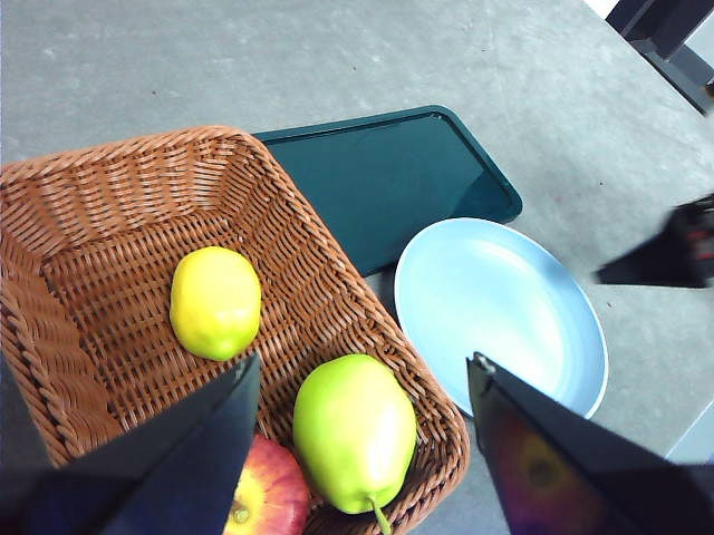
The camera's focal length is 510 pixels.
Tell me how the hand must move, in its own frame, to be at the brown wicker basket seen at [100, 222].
left 0.181 metres, down 0.021 metres and forward 0.222 metres
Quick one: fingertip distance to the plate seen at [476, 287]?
approx. 0.347 metres
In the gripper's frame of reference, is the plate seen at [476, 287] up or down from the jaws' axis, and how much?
down 0.107 metres
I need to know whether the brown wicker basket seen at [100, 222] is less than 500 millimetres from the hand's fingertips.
yes
